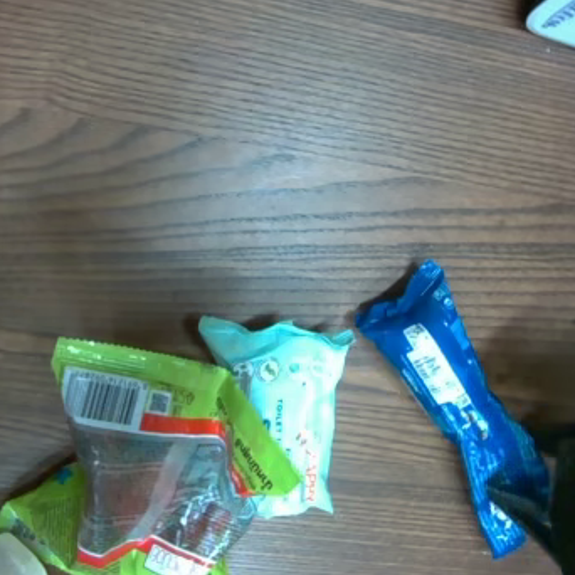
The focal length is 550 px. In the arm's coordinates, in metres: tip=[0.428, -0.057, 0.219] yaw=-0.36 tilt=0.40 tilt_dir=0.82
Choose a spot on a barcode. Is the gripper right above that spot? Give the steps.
Barcode: pixel (105, 399)
Spot straight below the gripper: (190, 300)
Gap right in the image ≈ -0.041 m
Gap up in the image ≈ -0.035 m
Image right, in the arm's axes = (cos(yaw), sin(yaw)) = (cos(-0.36), sin(-0.36)) = (0.936, -0.352)
Image up, in the arm's axes = (-sin(yaw), cos(yaw)) = (0.352, 0.936)
Move = gap right × image right + gap up × image up = -0.041 × (0.936, -0.352) + (-0.035) × (0.352, 0.936) = (-0.051, -0.018) m
Goal = tip + move = (0.428, -0.057) + (-0.051, -0.018) = (0.377, -0.075) m
Length of the move = √((-0.051)² + (-0.018)²) = 0.054 m
Lined up (within 0.02 m)? 0.054 ≥ 0.02, so no
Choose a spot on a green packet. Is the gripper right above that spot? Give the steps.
Green packet: pixel (182, 459)
Spot straight below the gripper: (190, 300)
Gap right in the image ≈ -0.006 m
Gap up in the image ≈ -0.070 m
Image right, in the arm's axes = (cos(yaw), sin(yaw)) = (cos(-0.36), sin(-0.36)) = (0.936, -0.352)
Image up, in the arm's axes = (-sin(yaw), cos(yaw)) = (0.352, 0.936)
Move = gap right × image right + gap up × image up = -0.006 × (0.936, -0.352) + (-0.070) × (0.352, 0.936) = (-0.030, -0.063) m
Goal = tip + move = (0.428, -0.057) + (-0.030, -0.063) = (0.398, -0.120) m
Length of the move = √((-0.030)² + (-0.063)²) = 0.070 m
Lined up (within 0.02 m)? 0.070 ≥ 0.02, so no
